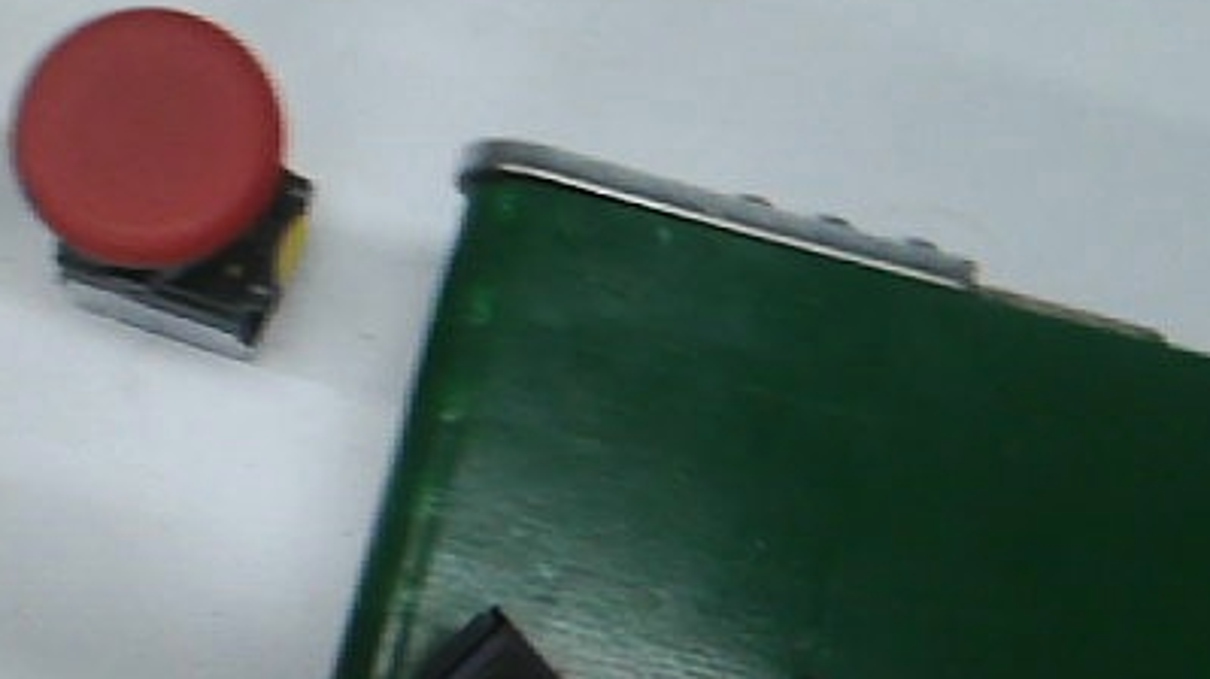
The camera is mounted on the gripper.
Q: To bring the red button located at (150, 113) to the middle of the view, should the viewport pan right or left?
Options: right | left
A: left
Q: If the camera had to face the red button located at (150, 113) squarely, which way would it rotate, right or left?
Options: left | right
A: left
